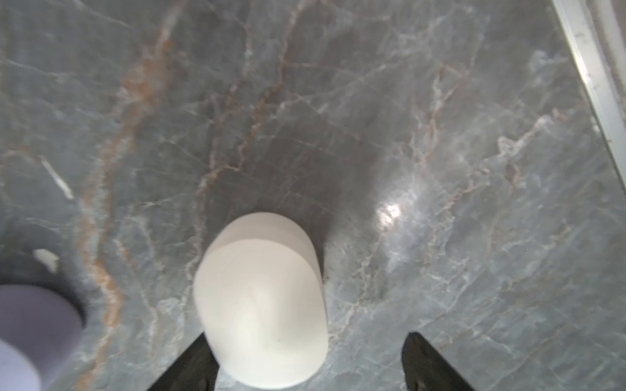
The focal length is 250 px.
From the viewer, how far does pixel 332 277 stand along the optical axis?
10.5 cm

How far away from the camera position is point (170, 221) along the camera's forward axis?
0.312 ft

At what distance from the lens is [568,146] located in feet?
0.298

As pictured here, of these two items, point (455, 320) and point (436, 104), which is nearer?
point (436, 104)

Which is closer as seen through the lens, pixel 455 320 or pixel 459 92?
pixel 459 92

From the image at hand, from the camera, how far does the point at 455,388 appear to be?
2.49 inches

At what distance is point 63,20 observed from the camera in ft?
0.242

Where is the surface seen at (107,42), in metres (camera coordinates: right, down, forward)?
(-0.061, -0.043, 0.076)

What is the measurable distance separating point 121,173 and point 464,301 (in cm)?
14.7

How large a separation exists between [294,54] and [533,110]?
8.3cm

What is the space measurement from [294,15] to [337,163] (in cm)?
4.4

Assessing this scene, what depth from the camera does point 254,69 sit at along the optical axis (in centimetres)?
8.0

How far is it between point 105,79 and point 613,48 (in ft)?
0.529

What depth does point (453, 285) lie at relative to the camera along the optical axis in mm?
109

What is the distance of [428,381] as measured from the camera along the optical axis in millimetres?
73

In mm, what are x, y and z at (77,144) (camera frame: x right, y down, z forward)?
(-79, -16, 85)

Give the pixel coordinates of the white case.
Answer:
(264,304)

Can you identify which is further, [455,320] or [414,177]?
[455,320]
